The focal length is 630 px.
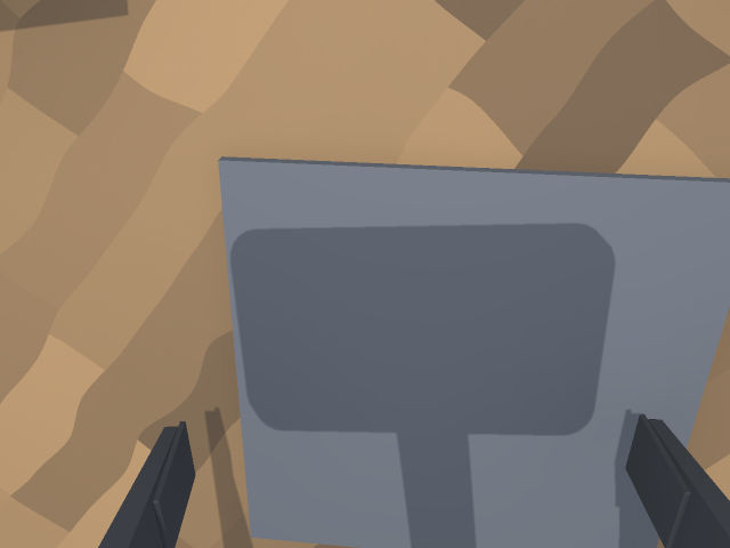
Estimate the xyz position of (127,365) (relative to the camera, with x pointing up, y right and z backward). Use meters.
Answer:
(-0.020, -0.052, -0.138)

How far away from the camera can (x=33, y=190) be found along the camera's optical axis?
122 mm

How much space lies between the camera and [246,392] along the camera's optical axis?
13.5cm

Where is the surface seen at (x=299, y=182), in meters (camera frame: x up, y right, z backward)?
(0.017, -0.012, -0.114)

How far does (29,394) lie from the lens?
0.475ft

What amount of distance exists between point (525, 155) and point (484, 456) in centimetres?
6.5

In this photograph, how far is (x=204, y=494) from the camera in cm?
15.3

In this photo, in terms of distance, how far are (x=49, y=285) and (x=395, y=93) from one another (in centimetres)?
8.2

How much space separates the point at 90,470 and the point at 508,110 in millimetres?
127

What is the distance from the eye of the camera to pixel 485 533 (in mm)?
146

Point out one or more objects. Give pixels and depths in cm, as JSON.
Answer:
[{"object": "tile", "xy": [464, 346], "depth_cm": 12.5}]

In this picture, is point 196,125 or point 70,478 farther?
point 70,478

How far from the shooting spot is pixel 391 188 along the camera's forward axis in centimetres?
11.2

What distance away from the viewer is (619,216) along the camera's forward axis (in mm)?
110

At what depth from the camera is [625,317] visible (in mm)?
119

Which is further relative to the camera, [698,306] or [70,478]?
[70,478]

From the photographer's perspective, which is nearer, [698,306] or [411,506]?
[698,306]

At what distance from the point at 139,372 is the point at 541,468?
90 millimetres
